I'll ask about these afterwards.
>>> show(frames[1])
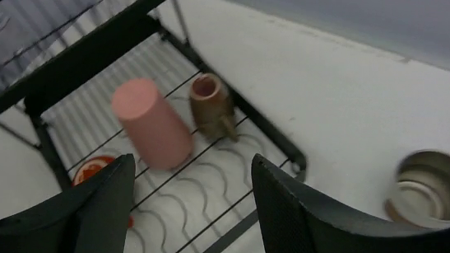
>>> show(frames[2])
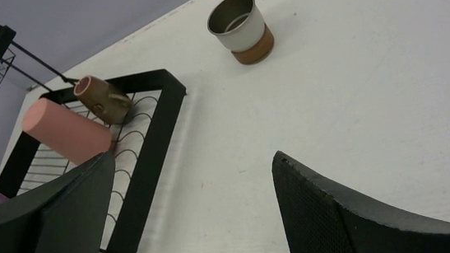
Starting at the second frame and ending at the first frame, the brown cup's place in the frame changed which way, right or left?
right
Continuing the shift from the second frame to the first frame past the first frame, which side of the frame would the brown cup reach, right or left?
right
